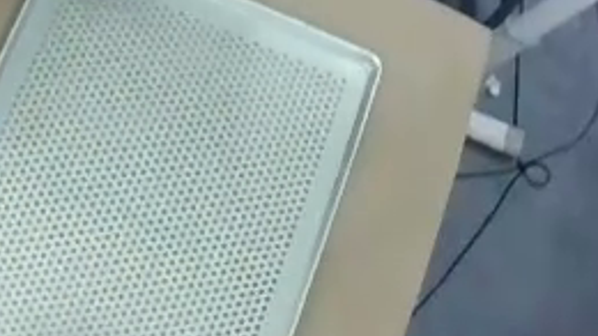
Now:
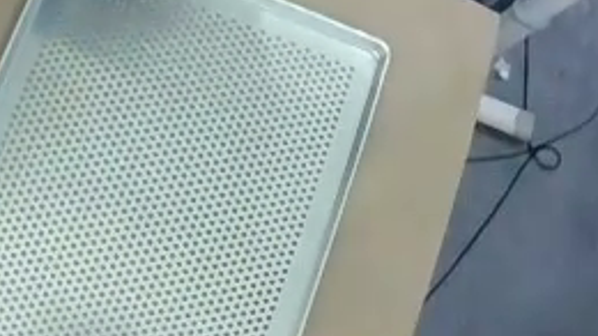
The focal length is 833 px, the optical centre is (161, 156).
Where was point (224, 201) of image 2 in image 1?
[214, 210]
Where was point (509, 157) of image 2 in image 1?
[498, 173]
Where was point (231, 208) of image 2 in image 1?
[221, 217]
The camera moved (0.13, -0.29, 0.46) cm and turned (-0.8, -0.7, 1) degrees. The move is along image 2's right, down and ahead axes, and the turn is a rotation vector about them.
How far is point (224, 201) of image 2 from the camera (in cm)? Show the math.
In image 1: (214, 210)
Lens distortion: small
Without the rotation = (214, 210) rotated by (0.8, 0.7, -1) degrees = (225, 197)
Parallax in y = 197 - 201 = -4 px, too small to triangulate
Estimated depth ≈ 67.7 cm
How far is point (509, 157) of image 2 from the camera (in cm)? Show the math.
In image 1: (498, 173)
Lens distortion: too large to triangulate
Estimated depth ≈ 166.2 cm
